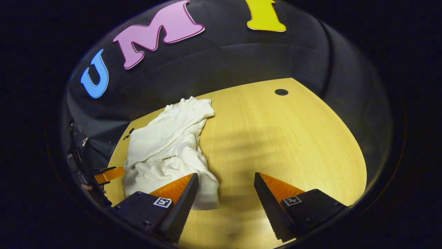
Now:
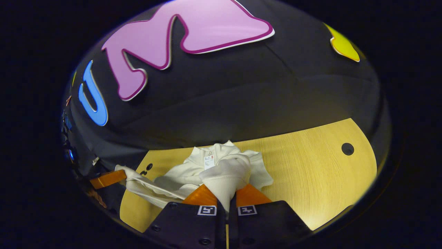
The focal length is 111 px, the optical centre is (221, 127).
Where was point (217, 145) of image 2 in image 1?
[182, 99]
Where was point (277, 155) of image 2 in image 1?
[221, 99]
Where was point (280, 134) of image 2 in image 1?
[225, 88]
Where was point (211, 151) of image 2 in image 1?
[178, 104]
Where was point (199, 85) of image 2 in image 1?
[169, 57]
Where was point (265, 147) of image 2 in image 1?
[215, 96]
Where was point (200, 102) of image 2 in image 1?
[169, 67]
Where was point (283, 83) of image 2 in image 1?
[214, 52]
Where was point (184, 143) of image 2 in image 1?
[159, 103]
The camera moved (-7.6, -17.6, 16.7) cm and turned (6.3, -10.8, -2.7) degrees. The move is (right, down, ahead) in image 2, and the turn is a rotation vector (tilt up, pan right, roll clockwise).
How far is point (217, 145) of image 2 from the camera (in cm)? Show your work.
Match in image 1: (182, 99)
Lens distortion: too large to triangulate
Depth by eye ~ 39.5 cm
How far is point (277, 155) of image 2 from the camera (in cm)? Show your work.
Match in image 1: (221, 99)
Lens distortion: too large to triangulate
Depth by eye ~ 29.3 cm
